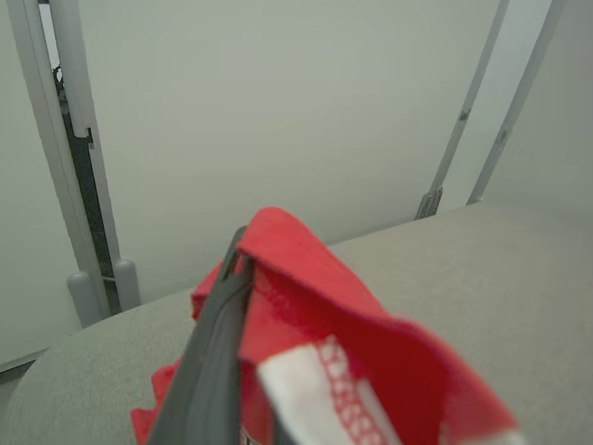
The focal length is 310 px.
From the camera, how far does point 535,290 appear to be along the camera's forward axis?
0.461 meters

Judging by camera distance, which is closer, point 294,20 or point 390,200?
point 294,20

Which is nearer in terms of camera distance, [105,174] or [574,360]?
[574,360]

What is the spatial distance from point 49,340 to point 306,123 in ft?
2.238

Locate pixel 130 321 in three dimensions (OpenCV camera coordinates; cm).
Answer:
(-20.5, 12.2, 34.9)

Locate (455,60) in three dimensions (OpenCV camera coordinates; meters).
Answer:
(0.437, -0.448, 0.868)

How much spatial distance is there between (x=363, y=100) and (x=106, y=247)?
0.641 m

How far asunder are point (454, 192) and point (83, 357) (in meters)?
1.271

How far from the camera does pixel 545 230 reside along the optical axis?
0.655 meters

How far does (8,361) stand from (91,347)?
37.8 cm

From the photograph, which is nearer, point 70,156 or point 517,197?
point 70,156

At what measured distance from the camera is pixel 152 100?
1.453ft

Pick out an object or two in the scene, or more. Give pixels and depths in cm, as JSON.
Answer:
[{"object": "seat", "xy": [485, 278], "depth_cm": 47.6}]

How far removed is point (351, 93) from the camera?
2.279ft

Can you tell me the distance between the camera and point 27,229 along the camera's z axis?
41.6cm

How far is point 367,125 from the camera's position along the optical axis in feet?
2.568

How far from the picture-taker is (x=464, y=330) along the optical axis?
0.375m

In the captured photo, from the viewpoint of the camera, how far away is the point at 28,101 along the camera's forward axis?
0.349 metres
